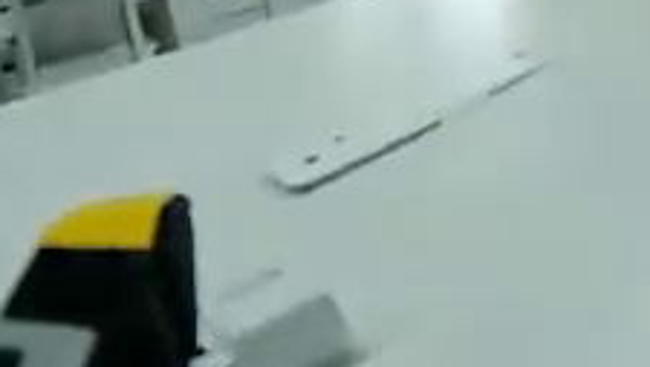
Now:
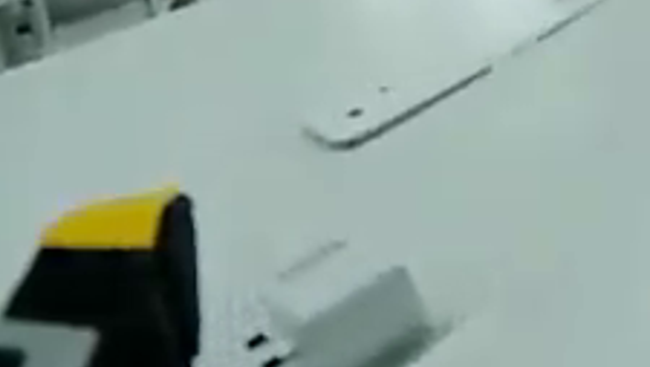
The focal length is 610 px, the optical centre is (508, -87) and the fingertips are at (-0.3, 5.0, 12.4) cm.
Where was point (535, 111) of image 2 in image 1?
[484, 161]
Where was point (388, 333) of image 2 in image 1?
[316, 354]
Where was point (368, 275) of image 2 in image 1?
[294, 301]
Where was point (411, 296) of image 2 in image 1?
[337, 322]
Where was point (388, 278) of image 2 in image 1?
[313, 305]
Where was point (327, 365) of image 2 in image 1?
out of view
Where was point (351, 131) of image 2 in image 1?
[306, 176]
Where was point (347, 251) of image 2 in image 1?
[283, 278]
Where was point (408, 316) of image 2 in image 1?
[335, 340]
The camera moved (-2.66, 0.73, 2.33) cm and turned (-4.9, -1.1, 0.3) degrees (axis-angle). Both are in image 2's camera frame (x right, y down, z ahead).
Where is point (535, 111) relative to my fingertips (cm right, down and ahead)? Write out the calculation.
In image 1: (484, 161)
Lens distortion: too large to triangulate
Depth ≈ 34.3 cm
Right of the camera ≈ 1.6 cm
Down from the camera ≈ 11.5 cm
From the fingertips = (right, down, depth) − fingertips = (1.6, 11.5, 34.3) − (-0.3, 5.0, 12.4) = (1.9, 6.5, 21.9) cm
Is that point where the fingertips would close? no
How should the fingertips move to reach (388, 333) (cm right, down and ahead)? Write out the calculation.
In image 1: (316, 354)
Lens distortion: too large to triangulate
Depth ≈ 16.9 cm
Right of the camera ≈ -4.1 cm
Down from the camera ≈ 14.3 cm
From the fingertips = (right, down, depth) − fingertips = (-4.1, 14.3, 16.9) − (-0.3, 5.0, 12.4) = (-3.8, 9.3, 4.5) cm
Is that point where the fingertips would close? no
